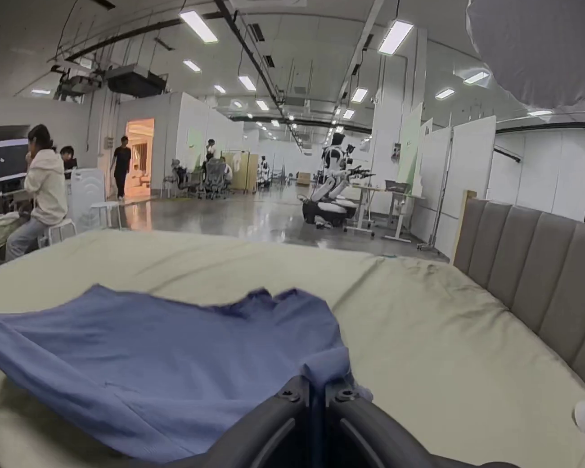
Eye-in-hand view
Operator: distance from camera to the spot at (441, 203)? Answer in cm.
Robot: around 312 centimeters
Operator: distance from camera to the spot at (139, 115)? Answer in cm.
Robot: around 656 centimeters
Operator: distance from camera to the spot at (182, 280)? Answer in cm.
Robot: around 68 centimeters
